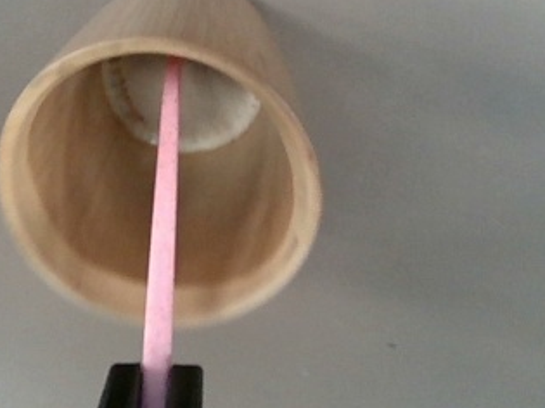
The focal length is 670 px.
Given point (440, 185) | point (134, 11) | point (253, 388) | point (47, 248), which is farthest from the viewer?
point (253, 388)

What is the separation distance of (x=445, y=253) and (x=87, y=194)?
0.19 meters

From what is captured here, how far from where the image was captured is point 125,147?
0.825 ft

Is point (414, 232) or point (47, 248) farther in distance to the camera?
point (414, 232)

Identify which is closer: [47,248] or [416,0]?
[47,248]

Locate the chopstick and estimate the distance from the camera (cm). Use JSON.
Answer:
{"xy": [160, 265], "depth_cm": 17.1}

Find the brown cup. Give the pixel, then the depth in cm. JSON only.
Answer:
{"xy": [104, 199], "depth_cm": 21.2}

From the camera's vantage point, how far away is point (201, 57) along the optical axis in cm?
15.1

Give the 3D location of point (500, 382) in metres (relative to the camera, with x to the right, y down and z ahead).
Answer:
(0.119, 0.093, 0.371)

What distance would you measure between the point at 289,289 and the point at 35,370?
14.1 cm

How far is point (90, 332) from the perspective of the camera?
0.34 meters

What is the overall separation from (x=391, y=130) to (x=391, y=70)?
2.8cm

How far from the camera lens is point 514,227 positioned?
0.33 meters

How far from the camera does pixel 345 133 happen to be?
299 mm

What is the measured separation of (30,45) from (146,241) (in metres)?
0.12

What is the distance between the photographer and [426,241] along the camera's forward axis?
0.33 meters

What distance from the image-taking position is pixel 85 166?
0.693ft

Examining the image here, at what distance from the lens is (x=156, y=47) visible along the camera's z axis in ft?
0.49

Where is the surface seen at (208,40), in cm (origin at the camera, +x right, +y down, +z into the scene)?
(-1.6, -4.0, 16.2)
